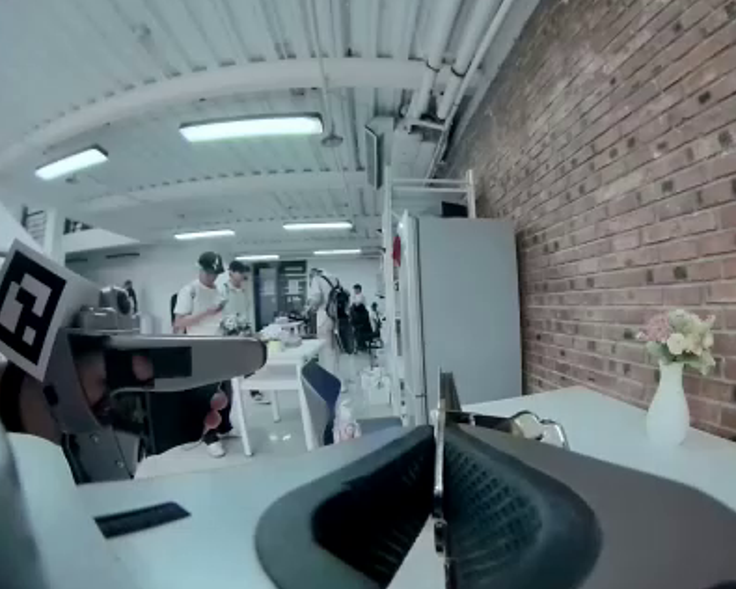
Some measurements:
[request] If I'm looking through this camera, how far away is pixel (412, 25)?
[reply] approximately 4.9 ft
[request] I want to know how far pixel (600, 233) is from the camera.
[reply] approximately 2.5 ft
[request] From this vantage point, how far off is pixel (248, 51)?
[reply] approximately 5.9 ft
[request] From the viewpoint of this shot, is pixel (468, 148) under 5 ft away?
[reply] no
[request] is pixel (351, 246) nearer to camera compared to pixel (533, 159)
[reply] no
[request] Length of the straight line joining pixel (248, 51) and pixel (412, 25)?
[reply] approximately 4.2 ft
[request] Pixel (287, 291) — depth?
[reply] approximately 14.0 ft
[request] Between pixel (533, 159) and pixel (351, 246), how far is it?
[reply] approximately 11.0 ft
